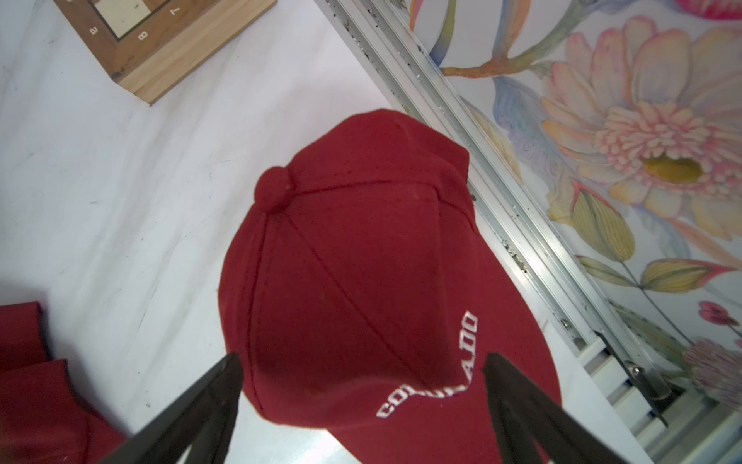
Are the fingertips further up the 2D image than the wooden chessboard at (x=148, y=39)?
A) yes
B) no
B
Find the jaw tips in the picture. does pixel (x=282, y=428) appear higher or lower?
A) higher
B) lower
B
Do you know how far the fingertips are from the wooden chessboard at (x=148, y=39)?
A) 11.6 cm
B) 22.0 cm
B
